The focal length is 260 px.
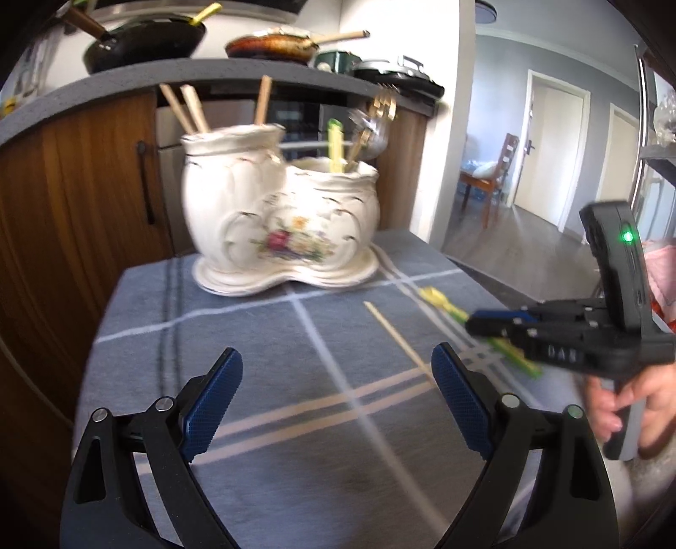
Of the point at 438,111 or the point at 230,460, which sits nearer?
the point at 230,460

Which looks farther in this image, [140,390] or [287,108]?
[287,108]

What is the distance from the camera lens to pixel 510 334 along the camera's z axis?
0.526 ft

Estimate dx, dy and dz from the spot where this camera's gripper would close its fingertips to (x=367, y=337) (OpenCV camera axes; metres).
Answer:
(0.025, 0.014, 0.084)

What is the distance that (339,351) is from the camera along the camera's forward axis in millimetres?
199

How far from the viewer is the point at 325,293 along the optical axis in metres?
0.26

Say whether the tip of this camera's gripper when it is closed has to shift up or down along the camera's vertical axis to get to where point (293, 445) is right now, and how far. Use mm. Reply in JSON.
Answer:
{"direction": "down", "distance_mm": 65}

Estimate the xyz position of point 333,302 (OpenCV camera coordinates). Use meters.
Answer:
(-0.004, 0.022, 0.248)

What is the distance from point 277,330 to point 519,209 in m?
3.93

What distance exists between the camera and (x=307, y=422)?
0.15 m

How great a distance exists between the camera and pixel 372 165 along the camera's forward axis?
0.79 metres

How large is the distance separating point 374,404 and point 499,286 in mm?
1395

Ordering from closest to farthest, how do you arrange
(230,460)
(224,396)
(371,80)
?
(224,396), (230,460), (371,80)

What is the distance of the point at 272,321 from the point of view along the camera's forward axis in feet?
0.72

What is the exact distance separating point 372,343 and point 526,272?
175.1 centimetres

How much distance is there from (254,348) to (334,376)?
6.7 centimetres

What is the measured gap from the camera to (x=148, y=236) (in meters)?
0.39

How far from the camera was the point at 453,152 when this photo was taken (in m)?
1.01

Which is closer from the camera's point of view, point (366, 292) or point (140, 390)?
point (140, 390)

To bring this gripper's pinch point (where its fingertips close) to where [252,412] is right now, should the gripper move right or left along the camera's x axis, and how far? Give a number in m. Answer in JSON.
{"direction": "left", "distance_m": 0.056}

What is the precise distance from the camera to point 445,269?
31.6cm

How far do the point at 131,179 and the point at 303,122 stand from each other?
0.41m

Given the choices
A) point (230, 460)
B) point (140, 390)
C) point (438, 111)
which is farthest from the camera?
point (438, 111)

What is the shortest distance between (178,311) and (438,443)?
244 mm

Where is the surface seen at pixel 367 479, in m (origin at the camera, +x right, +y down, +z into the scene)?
(0.017, 0.115, 0.116)

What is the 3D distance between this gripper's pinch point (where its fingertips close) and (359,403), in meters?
0.06

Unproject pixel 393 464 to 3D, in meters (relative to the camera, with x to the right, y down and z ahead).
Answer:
(0.033, 0.110, 0.124)
